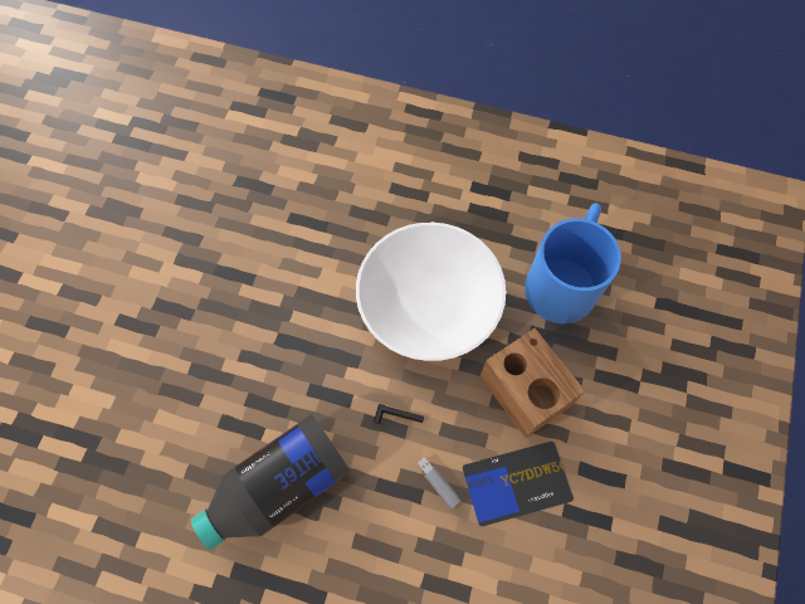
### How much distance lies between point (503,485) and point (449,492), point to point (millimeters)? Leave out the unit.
50

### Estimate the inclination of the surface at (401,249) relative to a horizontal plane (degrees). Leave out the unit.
46

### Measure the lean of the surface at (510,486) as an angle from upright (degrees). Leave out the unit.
90

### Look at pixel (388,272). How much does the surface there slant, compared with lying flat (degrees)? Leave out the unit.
36

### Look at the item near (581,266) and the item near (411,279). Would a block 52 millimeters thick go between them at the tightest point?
no

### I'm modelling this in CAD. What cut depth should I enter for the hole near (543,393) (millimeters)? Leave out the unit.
27

